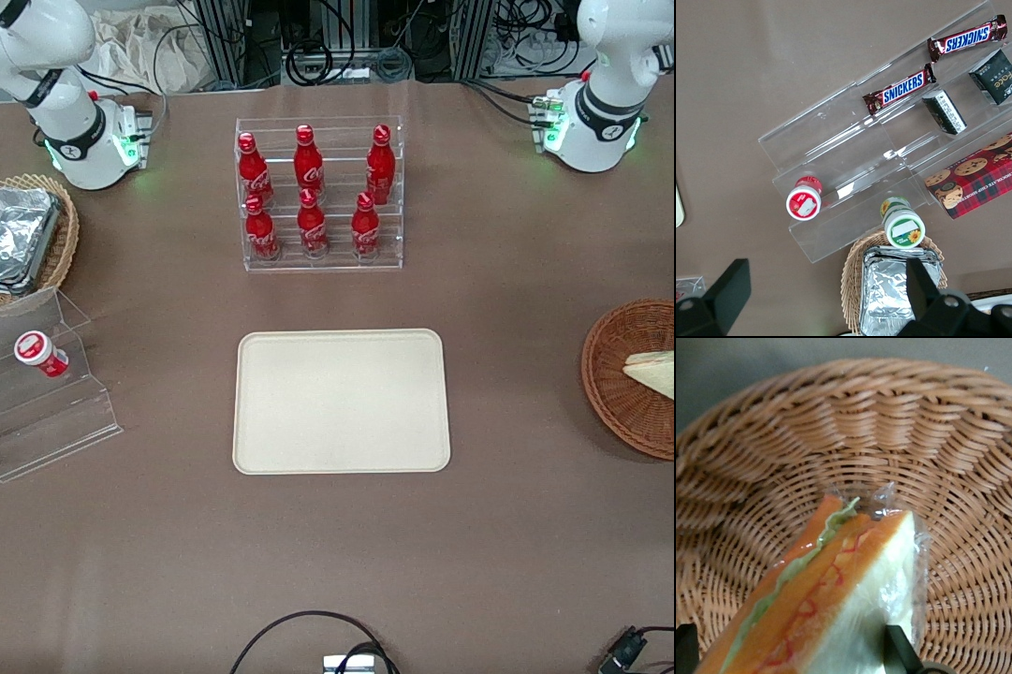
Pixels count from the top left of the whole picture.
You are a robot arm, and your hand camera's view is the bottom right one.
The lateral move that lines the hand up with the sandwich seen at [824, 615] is 1.5 centimetres right.
